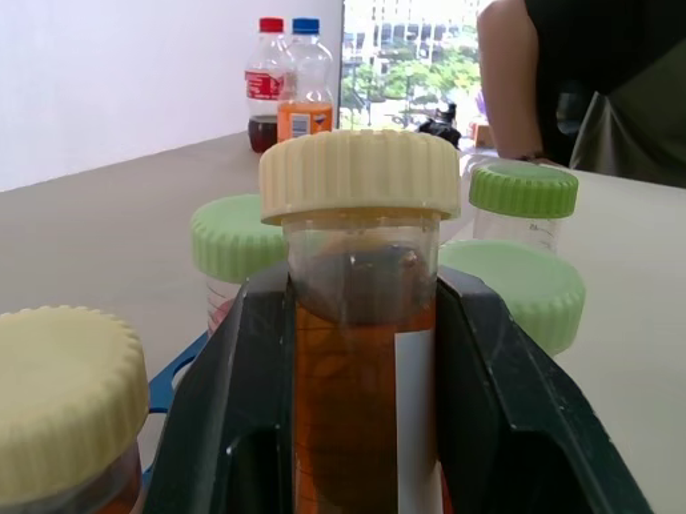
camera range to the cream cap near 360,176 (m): 0.08
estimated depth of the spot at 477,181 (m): 0.19
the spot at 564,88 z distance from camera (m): 0.87
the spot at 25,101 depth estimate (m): 0.63
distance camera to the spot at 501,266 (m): 0.14
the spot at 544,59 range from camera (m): 0.84
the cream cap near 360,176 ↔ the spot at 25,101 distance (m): 0.71
